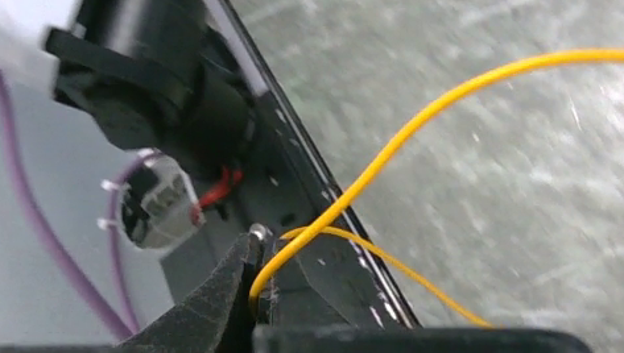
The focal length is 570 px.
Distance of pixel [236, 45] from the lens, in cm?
Roughly 44.9 cm.
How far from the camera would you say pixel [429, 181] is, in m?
Roughly 0.328 m.
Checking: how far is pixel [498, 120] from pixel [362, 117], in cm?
Roughly 8.4 cm.
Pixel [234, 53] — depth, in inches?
Roughly 17.6 in.
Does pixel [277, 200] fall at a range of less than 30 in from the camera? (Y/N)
Y.
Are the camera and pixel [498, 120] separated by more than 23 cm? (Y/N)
Y.
